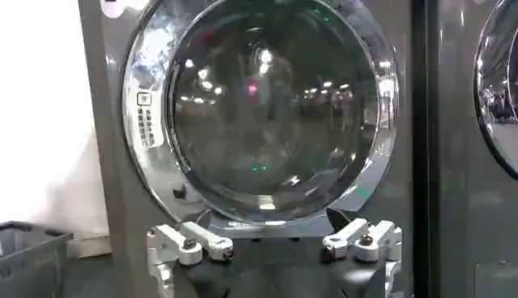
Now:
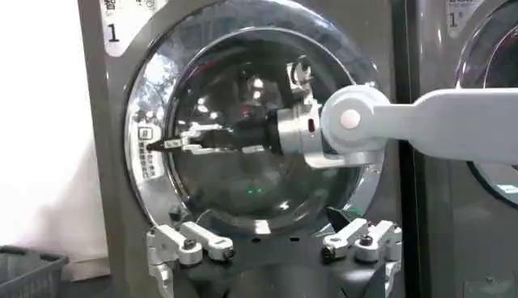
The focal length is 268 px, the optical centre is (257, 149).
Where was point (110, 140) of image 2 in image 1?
[107, 107]
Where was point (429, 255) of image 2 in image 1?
[439, 239]
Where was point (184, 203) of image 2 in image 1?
[184, 175]
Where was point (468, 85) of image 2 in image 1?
[491, 61]
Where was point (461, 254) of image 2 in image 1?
[474, 239]
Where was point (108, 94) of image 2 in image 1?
[105, 58]
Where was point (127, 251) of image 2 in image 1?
[125, 222]
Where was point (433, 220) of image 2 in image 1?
[445, 203]
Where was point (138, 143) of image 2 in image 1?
[137, 109]
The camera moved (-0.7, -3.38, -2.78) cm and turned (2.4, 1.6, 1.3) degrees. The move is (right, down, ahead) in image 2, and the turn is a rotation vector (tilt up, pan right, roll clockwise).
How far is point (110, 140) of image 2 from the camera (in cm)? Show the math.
Match in image 1: (107, 107)
Lens distortion: small
Corrected for the turn = (107, 107) rotated by (-2.4, -1.6, -1.3) degrees = (97, 121)
Disparity in y = 121 − 140 = -19 px
Pixels from centre = 121 − 149 = -28 px
Depth = (focal length × move down − pixels from centre × move ahead) ÷ disparity = (268 × (-3.38) − (-28) × (-2.78)) ÷ (-19) = (-905.84 − 77.84) ÷ (-19) = -983.68 ÷ (-19) = 51.8 cm
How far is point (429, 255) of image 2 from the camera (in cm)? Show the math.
Match in image 1: (439, 239)
Lens distortion: small
Corrected for the turn = (439, 239) rotated by (-2.4, -1.6, -1.3) degrees = (433, 246)
Disparity in y = 246 − 255 = -9 px, too small to triangulate
Estimated depth ≈ 66.9 cm
